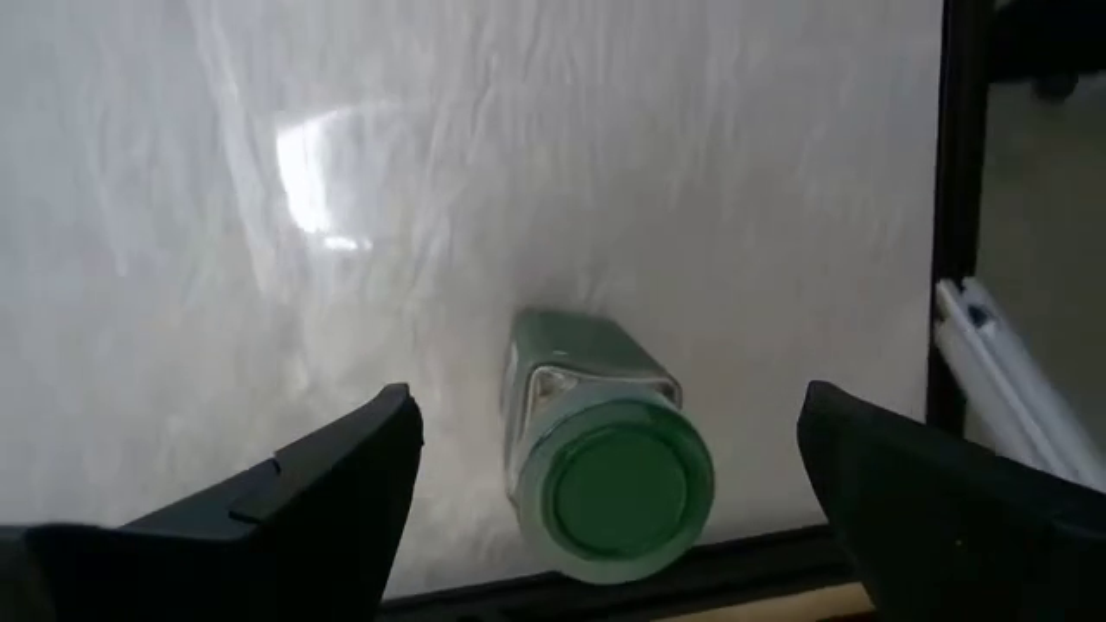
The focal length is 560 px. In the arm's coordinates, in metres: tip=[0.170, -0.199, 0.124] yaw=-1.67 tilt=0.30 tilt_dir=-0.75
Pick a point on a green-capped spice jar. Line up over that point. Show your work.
Green-capped spice jar: pixel (603, 458)
Going straight down, the gripper lands at: (573, 378)
Error right in the picture ≈ 0.006 m
Error up in the picture ≈ -0.019 m
Picture right, in the arm's axes = (cos(yaw), sin(yaw)) = (cos(-1.67), sin(-1.67)) = (-0.099, -0.995)
Picture up, in the arm's axes = (-sin(yaw), cos(yaw)) = (0.995, -0.099)
Move = error right * picture right + error up * picture up = 0.006 * (-0.099, -0.995) + (-0.019) * (0.995, -0.099) = (-0.019, -0.004) m
Target = tip + move = (0.170, -0.199) + (-0.019, -0.004) = (0.151, -0.203) m
Distance to move = sqrt((-0.019)^2 + (-0.004)^2) = 0.019 m
Lined up to begin with (within 0.02 m)? 0.019 < 0.02, so yes
